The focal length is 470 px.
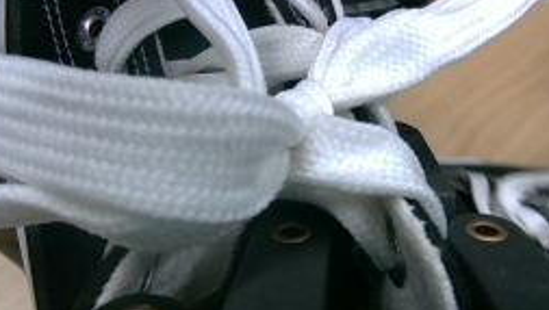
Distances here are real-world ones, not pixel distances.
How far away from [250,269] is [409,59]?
0.154 feet

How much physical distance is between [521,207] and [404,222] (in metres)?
0.198

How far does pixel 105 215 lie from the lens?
70 mm

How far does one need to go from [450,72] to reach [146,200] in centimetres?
33.1

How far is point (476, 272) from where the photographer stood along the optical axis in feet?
0.212

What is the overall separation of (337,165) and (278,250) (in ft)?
0.053

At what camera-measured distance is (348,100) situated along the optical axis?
0.274 ft

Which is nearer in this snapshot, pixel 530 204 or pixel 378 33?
pixel 378 33

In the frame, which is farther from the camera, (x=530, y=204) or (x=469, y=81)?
(x=469, y=81)

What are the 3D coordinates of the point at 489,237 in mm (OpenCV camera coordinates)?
(35, 13, 73)

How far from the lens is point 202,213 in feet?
0.229

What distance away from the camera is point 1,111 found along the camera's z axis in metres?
0.070

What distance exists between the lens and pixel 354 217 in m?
0.080

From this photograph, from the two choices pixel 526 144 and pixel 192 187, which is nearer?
pixel 192 187

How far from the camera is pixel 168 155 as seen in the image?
0.068 metres

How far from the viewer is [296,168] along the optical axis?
75 millimetres

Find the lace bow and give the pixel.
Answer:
[311,102]

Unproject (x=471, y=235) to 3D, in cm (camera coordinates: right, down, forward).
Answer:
(3.2, 1.3, 7.4)
